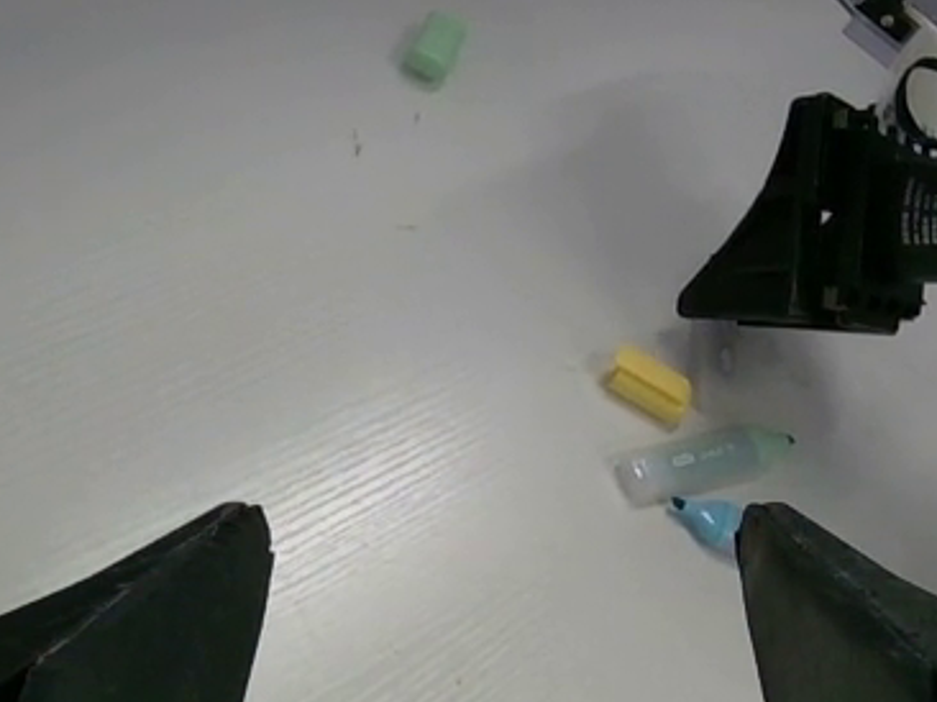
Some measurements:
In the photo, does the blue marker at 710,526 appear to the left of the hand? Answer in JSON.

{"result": false}

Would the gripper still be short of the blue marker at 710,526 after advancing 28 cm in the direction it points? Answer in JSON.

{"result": false}

